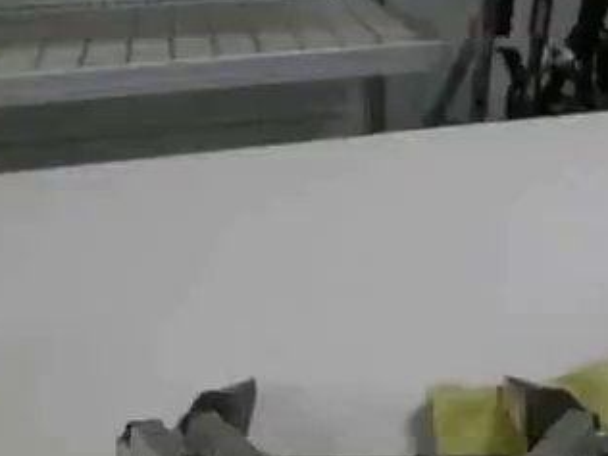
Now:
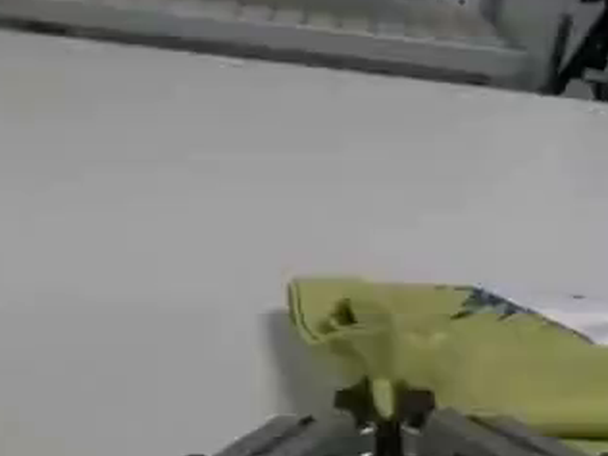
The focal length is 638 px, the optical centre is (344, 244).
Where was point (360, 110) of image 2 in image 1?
[322, 221]
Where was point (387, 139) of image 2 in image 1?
[387, 275]
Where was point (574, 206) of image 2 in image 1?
out of view
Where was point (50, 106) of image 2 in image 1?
out of view
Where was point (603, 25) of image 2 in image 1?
out of view
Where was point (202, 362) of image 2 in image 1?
out of view
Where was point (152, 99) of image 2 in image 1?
out of view
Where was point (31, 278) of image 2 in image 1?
out of view
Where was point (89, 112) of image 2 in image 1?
out of view
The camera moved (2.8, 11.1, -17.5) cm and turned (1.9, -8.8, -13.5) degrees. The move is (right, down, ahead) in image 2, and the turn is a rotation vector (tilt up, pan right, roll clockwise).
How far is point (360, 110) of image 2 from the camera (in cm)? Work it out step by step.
Same point in image 1: (322, 221)
Lens distortion: small
Corrected for the turn = (322, 221) rotated by (-1.9, 8.8, 13.5) degrees = (423, 249)
Parallax in y = 249 − 110 = 139 px
Pixels from centre = 249 − 244 = 5 px
Depth = (focal length × move down − pixels from centre × move ahead) ÷ parallax = (638 × 11.1 − 5 × (-17.5)) ÷ 139 = (7081.8 − (-87.5)) ÷ 139 = 7169.3 ÷ 139 = 51.6 cm
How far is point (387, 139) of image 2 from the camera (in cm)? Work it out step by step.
Same point in image 1: (387, 275)
Lens distortion: small
Corrected for the turn = (387, 275) rotated by (-1.9, 8.8, 13.5) degrees = (475, 318)
Parallax in y = 318 − 139 = 179 px
Pixels from centre = 318 − 244 = 74 px
Depth = (focal length × move down − pixels from centre × move ahead) ÷ parallax = (638 × 11.1 − 74 × (-17.5)) ÷ 179 = (7081.8 − (-1295)) ÷ 179 = 8376.8 ÷ 179 = 46.8 cm
